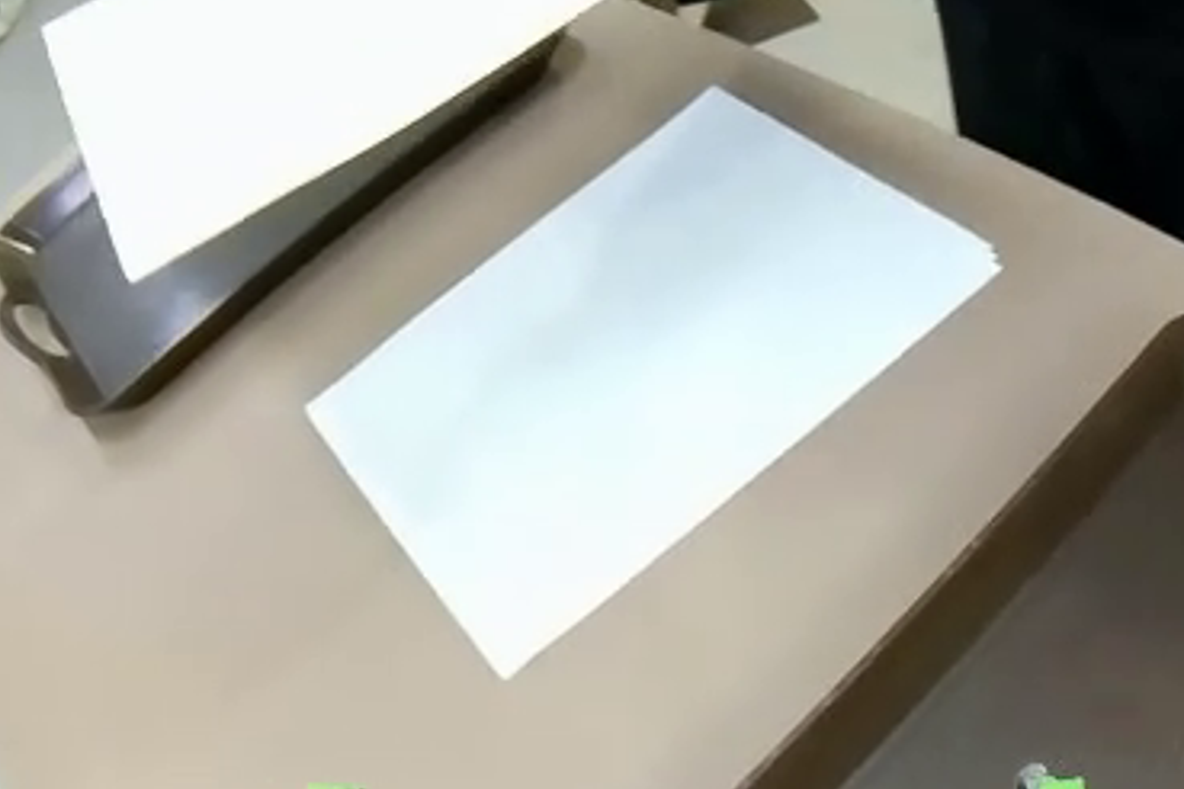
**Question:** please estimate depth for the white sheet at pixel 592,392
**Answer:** 548 mm

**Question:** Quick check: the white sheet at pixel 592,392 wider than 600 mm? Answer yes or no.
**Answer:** no

